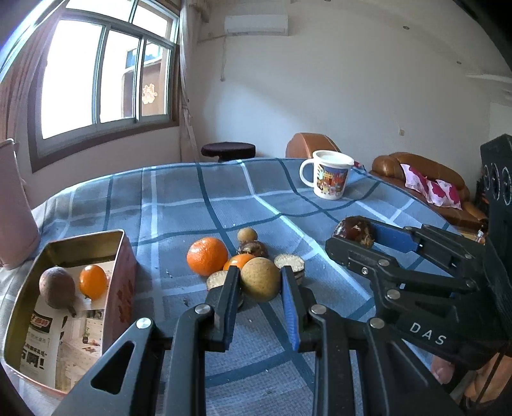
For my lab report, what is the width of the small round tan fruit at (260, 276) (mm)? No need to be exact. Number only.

22

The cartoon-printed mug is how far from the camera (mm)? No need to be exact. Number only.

384

